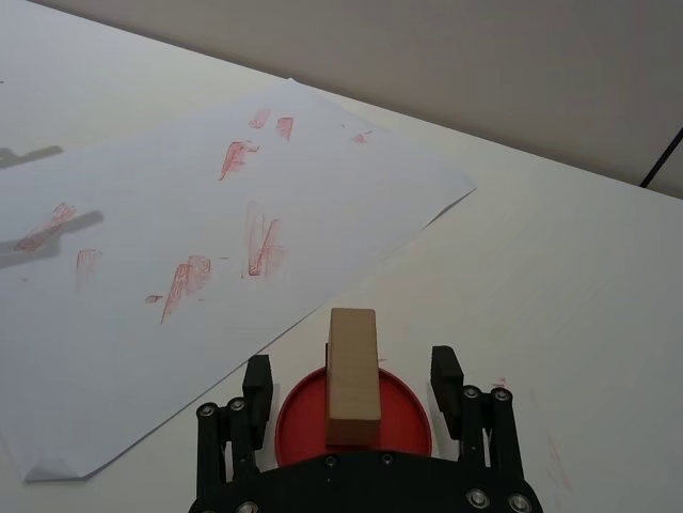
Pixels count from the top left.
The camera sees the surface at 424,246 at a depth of 265 mm.
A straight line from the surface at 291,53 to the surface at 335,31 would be 50 mm long.
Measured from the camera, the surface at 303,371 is 200 mm away.
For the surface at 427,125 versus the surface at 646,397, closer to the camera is the surface at 646,397.
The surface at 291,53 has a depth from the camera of 385 mm.
